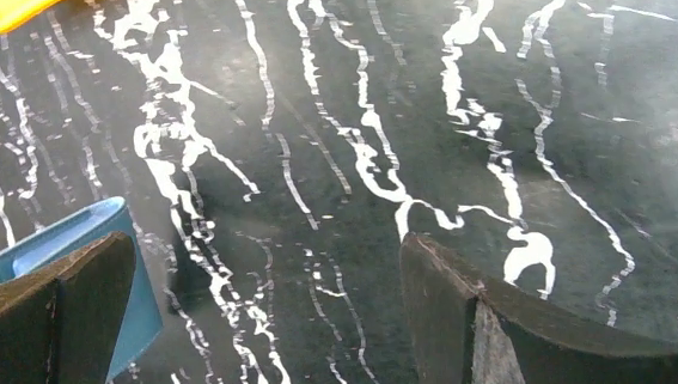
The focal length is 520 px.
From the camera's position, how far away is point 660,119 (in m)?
0.200

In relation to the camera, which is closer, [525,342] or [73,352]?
[525,342]

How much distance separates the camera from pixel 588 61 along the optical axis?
0.203 m

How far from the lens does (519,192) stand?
0.229 meters

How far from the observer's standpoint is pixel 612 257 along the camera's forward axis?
0.222m

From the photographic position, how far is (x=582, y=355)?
0.062 metres

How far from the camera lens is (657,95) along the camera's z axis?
0.650 feet

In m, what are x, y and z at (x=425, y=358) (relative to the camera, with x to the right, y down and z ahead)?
(0.020, 0.040, 0.129)

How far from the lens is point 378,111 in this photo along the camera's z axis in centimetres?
24.3

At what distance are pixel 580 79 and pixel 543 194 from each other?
0.048 m

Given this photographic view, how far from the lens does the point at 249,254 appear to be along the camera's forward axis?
302mm

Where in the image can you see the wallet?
[136,320]

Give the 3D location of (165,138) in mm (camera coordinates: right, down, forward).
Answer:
(-104, -32, 302)

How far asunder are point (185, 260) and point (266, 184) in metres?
0.087

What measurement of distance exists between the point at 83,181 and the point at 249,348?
0.162m

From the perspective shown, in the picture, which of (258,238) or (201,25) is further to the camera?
(258,238)

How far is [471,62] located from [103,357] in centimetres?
17.6
